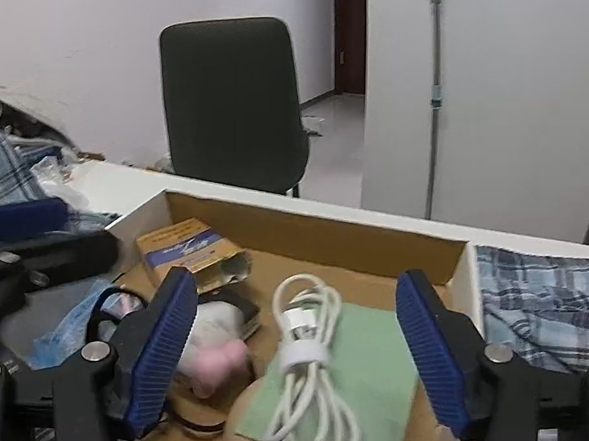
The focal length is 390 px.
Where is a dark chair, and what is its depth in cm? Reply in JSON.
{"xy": [231, 105], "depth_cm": 100.4}
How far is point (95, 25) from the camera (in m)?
1.631
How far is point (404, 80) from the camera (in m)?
1.228
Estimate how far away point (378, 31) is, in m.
1.213
